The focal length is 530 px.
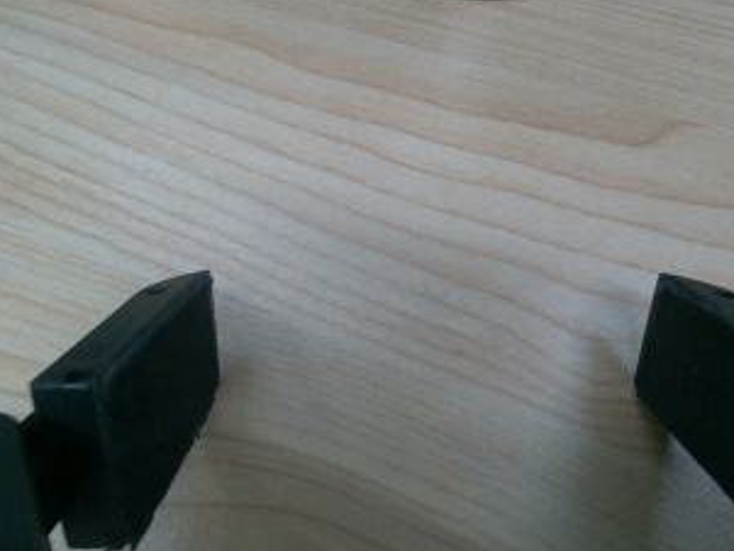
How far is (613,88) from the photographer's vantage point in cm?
13.7

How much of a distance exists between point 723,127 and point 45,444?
155 mm

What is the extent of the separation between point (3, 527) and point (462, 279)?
0.09m

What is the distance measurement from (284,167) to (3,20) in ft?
0.33

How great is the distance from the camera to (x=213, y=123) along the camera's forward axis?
0.441 ft

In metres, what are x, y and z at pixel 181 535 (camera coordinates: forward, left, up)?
(0.091, 0.032, -0.045)

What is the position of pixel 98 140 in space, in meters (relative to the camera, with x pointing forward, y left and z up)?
(0.133, 0.067, 0.034)

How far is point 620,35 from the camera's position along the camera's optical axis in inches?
5.78

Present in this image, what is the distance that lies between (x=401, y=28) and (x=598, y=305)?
9.5 centimetres

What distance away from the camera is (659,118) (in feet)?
0.43

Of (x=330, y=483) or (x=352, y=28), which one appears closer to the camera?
(x=330, y=483)

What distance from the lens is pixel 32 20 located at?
15.5 cm

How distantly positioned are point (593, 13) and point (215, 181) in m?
0.12

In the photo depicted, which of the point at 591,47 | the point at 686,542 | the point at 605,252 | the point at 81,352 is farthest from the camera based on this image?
the point at 591,47

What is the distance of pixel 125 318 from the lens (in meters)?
0.07

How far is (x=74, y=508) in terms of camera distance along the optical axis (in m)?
0.06

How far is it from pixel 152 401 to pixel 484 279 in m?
0.07

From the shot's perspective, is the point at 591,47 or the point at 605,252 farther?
the point at 591,47

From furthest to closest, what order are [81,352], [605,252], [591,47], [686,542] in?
1. [591,47]
2. [605,252]
3. [686,542]
4. [81,352]

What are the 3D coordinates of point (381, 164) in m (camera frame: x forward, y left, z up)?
(0.127, -0.004, 0.027)

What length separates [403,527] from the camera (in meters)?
0.09

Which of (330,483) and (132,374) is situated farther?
(330,483)

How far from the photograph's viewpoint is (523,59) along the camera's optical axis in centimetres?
14.3
